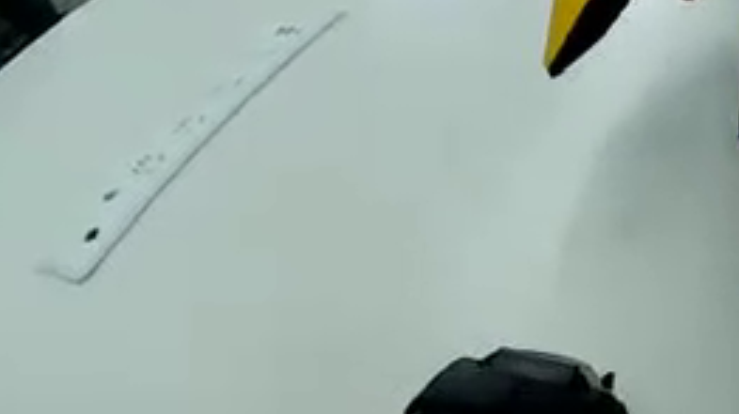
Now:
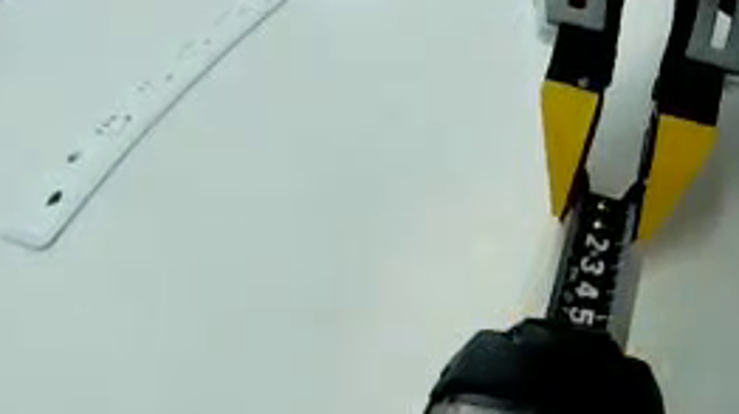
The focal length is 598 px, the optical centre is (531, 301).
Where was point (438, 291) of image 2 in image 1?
[459, 306]
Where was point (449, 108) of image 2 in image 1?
[476, 128]
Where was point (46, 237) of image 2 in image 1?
[83, 271]
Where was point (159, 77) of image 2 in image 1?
[198, 110]
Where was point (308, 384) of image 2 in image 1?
[328, 399]
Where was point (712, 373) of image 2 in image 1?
[737, 382]
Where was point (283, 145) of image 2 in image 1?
[314, 170]
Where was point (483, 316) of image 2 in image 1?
[502, 330]
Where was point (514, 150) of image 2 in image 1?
[539, 166]
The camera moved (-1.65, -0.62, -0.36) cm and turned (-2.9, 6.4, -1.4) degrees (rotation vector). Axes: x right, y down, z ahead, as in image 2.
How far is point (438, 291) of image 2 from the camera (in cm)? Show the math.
Match in image 1: (459, 306)
Lens distortion: small
With the camera's turn undone = (459, 306) rotated by (2.9, -6.4, 1.4) degrees = (390, 273)
Parallax in x = 390 - 438 = -48 px
Pixels from centre = 390 - 531 = -141 px
Depth = (focal length × move right - pixels from centre × move ahead) / parallax = (598 × (-1.65) - (-141) × (-0.36)) / (-48) = (-986.7 - 50.76) / (-48) = -1037.46 / (-48) = 21.6 cm
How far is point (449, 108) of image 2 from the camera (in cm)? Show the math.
Match in image 1: (476, 128)
Lens distortion: too large to triangulate
Depth by eye ≈ 28.3 cm
